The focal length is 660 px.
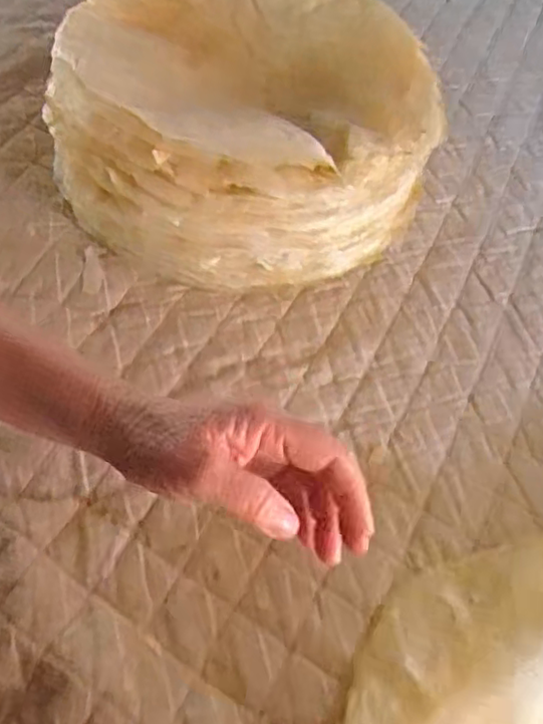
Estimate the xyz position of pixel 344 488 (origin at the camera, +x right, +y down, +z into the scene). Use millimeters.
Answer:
(34, 60, 328)

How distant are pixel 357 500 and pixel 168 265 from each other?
33.4 centimetres

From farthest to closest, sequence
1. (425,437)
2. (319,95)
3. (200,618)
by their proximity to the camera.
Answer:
1. (319,95)
2. (425,437)
3. (200,618)

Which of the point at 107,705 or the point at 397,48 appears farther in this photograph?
the point at 397,48

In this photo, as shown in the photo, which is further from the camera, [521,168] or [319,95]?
[521,168]

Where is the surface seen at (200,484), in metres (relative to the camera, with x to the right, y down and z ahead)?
(-0.033, 0.055, 0.303)

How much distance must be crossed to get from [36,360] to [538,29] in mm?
1064

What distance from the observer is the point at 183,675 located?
17.28 inches

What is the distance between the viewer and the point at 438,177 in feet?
2.364

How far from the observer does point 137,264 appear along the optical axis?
601 millimetres

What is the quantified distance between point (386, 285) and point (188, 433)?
37.0 cm

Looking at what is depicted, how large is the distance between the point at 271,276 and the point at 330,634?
11.83 inches

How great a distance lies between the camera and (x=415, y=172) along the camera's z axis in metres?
0.617

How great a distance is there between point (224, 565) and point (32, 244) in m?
0.338

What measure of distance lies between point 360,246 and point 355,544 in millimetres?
356

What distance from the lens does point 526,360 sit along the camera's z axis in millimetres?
613

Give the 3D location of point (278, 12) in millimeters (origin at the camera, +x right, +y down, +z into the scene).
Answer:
(7, -353, 637)

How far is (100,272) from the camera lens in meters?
0.586

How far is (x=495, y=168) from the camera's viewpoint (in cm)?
75.5

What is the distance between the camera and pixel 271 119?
22.66 inches

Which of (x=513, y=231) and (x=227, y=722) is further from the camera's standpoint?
(x=513, y=231)

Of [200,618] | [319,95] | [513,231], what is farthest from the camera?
[513,231]

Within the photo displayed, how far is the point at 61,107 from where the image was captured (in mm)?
564
